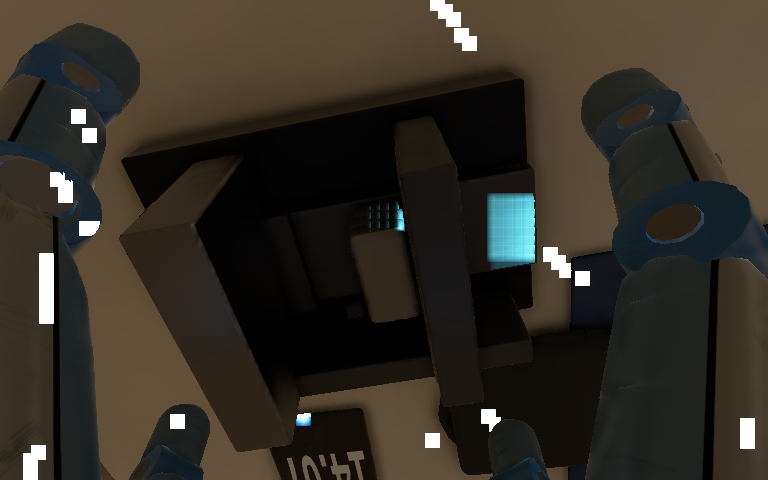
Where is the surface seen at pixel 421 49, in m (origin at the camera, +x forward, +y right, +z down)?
(0.221, 0.018, -0.093)

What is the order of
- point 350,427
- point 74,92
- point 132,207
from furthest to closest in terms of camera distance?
point 350,427
point 132,207
point 74,92

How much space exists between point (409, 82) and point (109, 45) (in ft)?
0.51

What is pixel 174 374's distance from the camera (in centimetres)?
32.3

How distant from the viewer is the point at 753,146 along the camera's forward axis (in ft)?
0.82

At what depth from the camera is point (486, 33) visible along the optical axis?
0.715 ft

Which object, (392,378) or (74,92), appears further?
(392,378)

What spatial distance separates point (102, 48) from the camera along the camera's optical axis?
3.63 inches

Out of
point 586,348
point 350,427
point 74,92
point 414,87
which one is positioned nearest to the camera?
point 74,92

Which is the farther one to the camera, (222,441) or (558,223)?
(222,441)

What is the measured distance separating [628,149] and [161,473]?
0.15 meters

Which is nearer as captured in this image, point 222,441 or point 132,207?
point 132,207

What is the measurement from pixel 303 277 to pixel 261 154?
0.217ft

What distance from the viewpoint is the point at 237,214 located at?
195 millimetres

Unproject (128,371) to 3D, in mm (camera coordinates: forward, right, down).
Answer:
(321, -182, 94)

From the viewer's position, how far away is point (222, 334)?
177mm

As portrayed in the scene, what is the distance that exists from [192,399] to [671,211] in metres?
0.35

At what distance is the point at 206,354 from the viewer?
7.18 inches

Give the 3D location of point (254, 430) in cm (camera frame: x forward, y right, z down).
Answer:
(20.5, -5.9, 8.7)

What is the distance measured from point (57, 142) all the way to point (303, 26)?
17.1cm

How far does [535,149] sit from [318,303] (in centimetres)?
14.7

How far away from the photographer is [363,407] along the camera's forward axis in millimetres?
344

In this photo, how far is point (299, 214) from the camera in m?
0.23
